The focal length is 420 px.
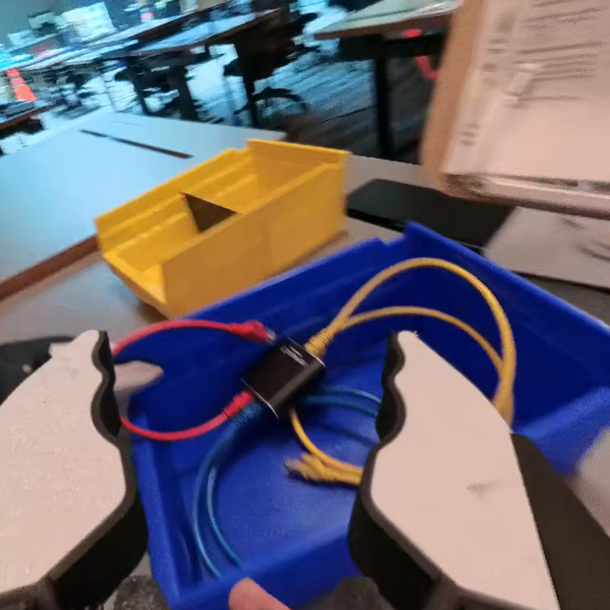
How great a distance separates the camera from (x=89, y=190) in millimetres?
958

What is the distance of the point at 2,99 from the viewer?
2.90m

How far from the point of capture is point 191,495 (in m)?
0.31

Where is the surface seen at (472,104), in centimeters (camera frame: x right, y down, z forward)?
(14.4, -17.5, 43.5)

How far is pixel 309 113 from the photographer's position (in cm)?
394.0

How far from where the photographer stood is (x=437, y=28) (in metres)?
1.94

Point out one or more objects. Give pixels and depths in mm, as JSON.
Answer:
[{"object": "switch", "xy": [283, 376], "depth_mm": 344}]

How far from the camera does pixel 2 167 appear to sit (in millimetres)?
1375

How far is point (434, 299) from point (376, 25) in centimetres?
192.9

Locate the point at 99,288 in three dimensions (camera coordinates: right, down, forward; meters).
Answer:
(-0.324, -0.023, 0.628)

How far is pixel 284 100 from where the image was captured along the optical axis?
4386 mm

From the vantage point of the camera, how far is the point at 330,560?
210mm
